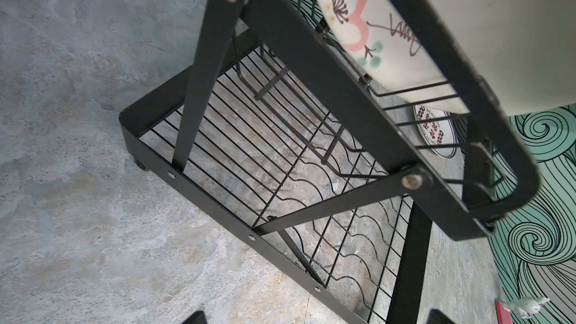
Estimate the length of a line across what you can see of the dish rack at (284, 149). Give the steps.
Real span ≈ 15.1 cm
Edges: (203, 19), (484, 236)
Apparent span = √((484 − 203)² + (236 − 19)²) = 355 px
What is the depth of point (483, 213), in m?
0.10
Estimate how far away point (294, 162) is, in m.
0.36
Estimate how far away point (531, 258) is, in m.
0.65
